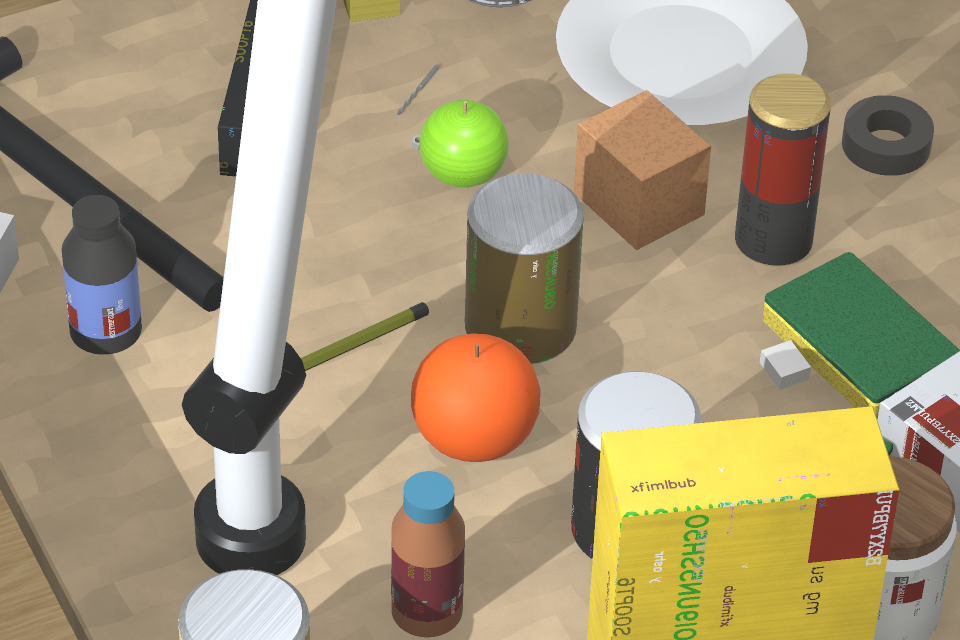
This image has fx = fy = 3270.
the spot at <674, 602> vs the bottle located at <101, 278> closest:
spot at <674, 602>
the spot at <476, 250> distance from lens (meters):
2.08
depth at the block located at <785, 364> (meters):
2.13
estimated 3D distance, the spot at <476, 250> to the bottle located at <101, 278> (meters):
0.24
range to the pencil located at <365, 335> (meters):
2.14
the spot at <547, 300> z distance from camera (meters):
2.10
